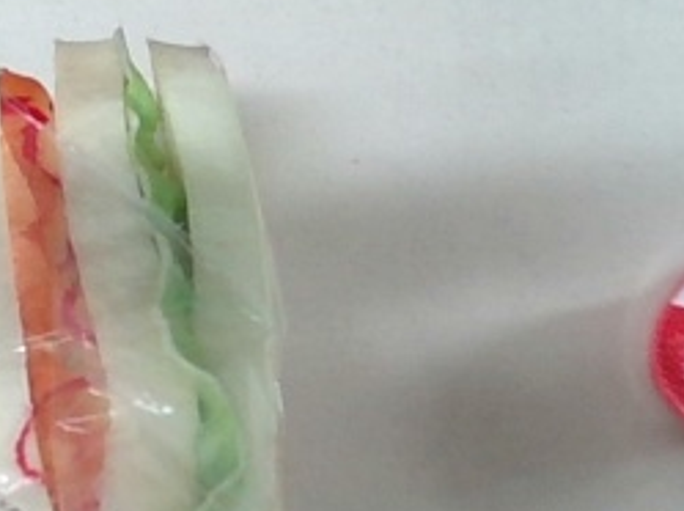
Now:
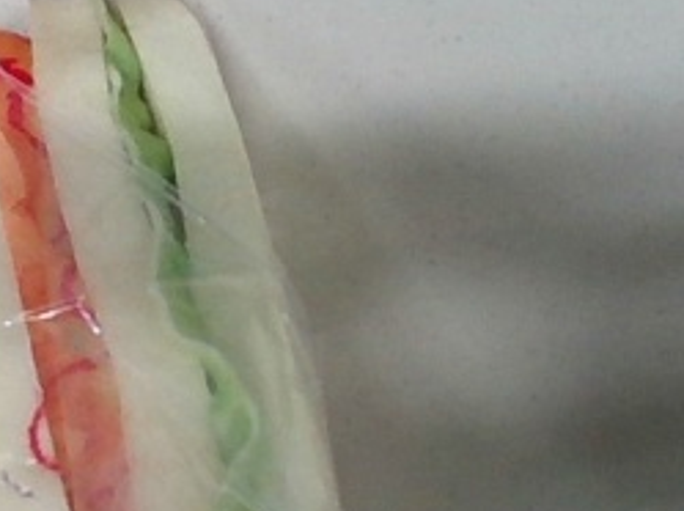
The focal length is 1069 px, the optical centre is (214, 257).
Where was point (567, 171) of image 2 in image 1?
[419, 296]
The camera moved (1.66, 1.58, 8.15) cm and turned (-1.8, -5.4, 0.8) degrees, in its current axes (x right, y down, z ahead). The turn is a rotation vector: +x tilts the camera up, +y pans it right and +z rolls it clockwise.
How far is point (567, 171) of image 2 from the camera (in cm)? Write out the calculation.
In image 1: (419, 296)
Lens distortion: small
With the camera's turn undone = (419, 296) rotated by (1.8, 5.4, -0.8) degrees = (526, 259)
Shift in y = 259 − 171 = 88 px
Pixels from centre = 259 − 257 = 2 px
Depth = (focal length × move down − pixels from centre × move ahead) / shift = (1069 × 1.58 − 2 × 8.15) / 88 = (1689.02 − 16.3) / 88 = 1672.72 / 88 = 19.0 cm
